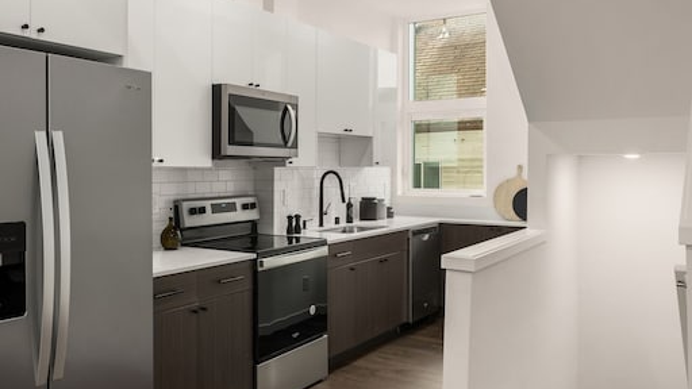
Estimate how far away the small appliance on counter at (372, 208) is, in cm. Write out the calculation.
Edges: (358, 209), (386, 209)
True span: about 25.3 cm
Span in pixels = 386 - 358 = 28 px
Focal length: about 610 px
Distance from the camera = focal length * true span / span in pixels = 610 * 25.3 / 28 = 551.2 cm
